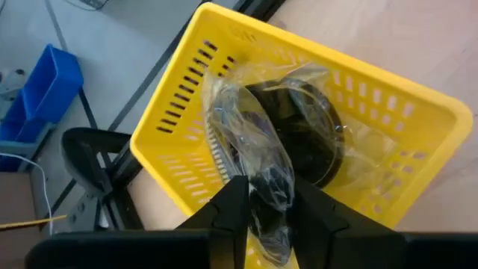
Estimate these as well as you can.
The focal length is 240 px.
end effector tip to the bag at pixel <275, 175> distance ... 2.2 cm
the yellow basket at pixel <418, 112> horizontal offset from tool tip ... 6.2 cm right
the yellow basket at pixel <418, 112> depth (from camera) ... 9.8 cm
